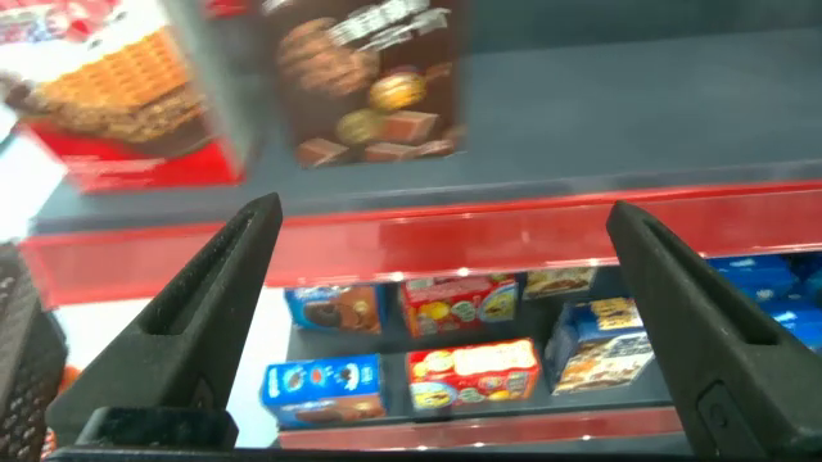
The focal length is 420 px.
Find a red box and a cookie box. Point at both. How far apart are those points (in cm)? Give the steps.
Red box: pixel (483, 372), depth ≈ 44.3 cm
Cookie box: pixel (321, 392), depth ≈ 43.4 cm
Offset in the image plane ≈ 17.0 cm
Depth offset = 44.3 - 43.4 = 0.9 cm
Distance = √(offset in the image plane² + depth offset²) = √(17.0² + 0.9²) = 17.0 cm
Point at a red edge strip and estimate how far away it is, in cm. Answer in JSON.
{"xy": [649, 421], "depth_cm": 48.5}
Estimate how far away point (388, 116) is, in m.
0.199
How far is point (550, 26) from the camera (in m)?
0.295
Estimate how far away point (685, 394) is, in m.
0.090
